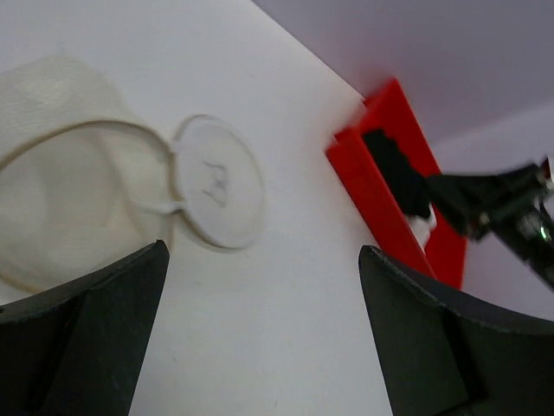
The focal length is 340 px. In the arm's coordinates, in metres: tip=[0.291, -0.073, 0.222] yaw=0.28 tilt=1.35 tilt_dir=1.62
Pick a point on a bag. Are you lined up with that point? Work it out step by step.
Bag: at (61, 199)
Spot straight below the gripper: (94, 293)
Offset right in the image ≈ -0.045 m
Offset up in the image ≈ 0.070 m
Image right, in the arm's axes = (cos(yaw), sin(yaw)) = (cos(0.28), sin(0.28)) = (0.961, 0.276)
Image up, in the arm's axes = (-sin(yaw), cos(yaw)) = (-0.276, 0.961)
Move = offset right · image right + offset up · image up = -0.045 · (0.961, 0.276) + 0.070 · (-0.276, 0.961) = (-0.063, 0.055) m
Goal = tip + move = (0.291, -0.073) + (-0.063, 0.055) = (0.228, -0.018) m
Length of the move = √((-0.063)² + 0.055²) = 0.084 m
Lined up (within 0.02 m)? 0.084 ≥ 0.02, so no
